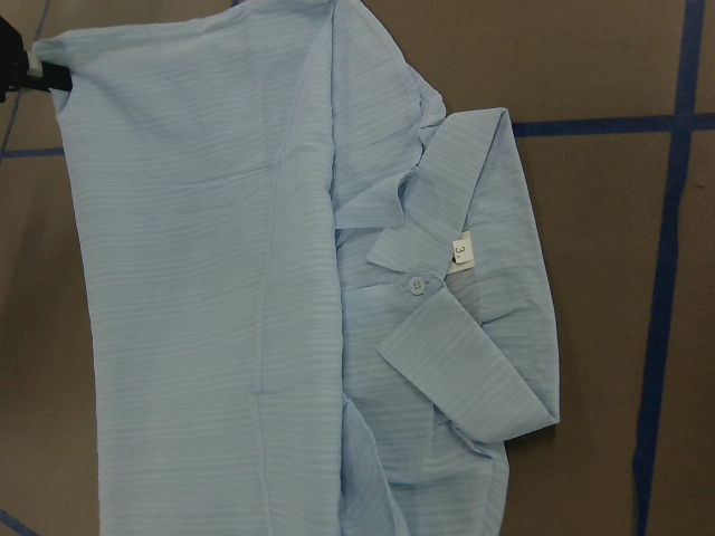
Query: Which has the larger distance to the camera, point (169, 94) or point (1, 276)?
Result: Point (1, 276).
Query: Which one is less deep in the scene, point (534, 461) or point (54, 150)?
Result: Point (534, 461).
Query: Give me the range from the camera to point (168, 327).
Result: 16.9 in.
Query: is point (231, 519) further away than 6 in from cam
Return a boolean.
Result: True
Query: Work out how far point (231, 519) is from point (1, 276).
Result: 17.6 in.
Query: Camera-to-point (77, 111) range?
Result: 19.4 in.
